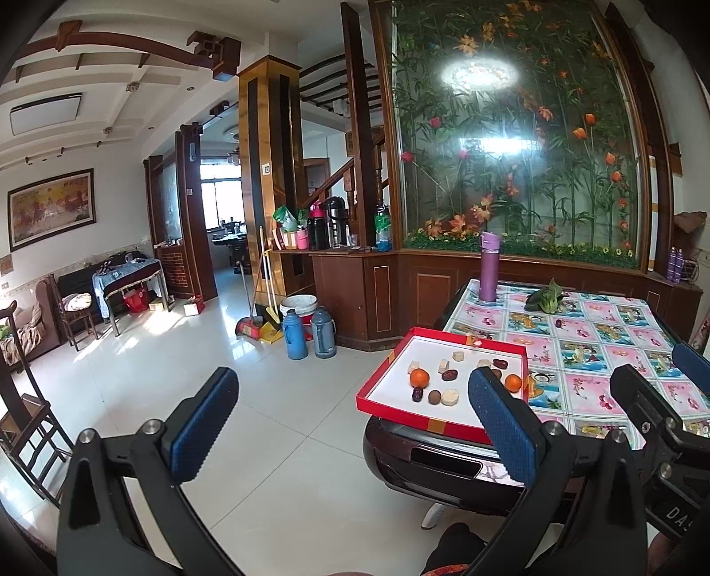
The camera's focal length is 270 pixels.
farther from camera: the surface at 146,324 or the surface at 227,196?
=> The surface at 227,196.
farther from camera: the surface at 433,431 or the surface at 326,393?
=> The surface at 326,393.
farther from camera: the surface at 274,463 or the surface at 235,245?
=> The surface at 235,245.
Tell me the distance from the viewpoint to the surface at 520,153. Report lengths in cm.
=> ~127 cm.
